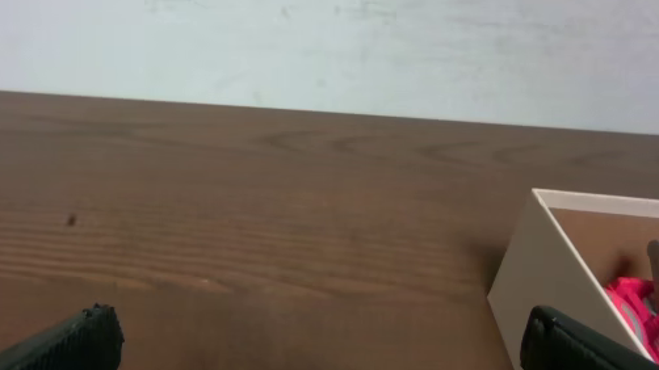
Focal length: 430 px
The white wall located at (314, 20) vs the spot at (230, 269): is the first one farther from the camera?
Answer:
yes
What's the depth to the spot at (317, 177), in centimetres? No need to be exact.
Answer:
around 46 centimetres
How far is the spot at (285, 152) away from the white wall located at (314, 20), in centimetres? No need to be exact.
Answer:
around 18 centimetres
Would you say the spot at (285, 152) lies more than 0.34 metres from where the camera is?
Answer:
yes
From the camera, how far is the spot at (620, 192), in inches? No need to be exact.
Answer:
around 20 inches
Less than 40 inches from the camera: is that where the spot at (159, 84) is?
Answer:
yes
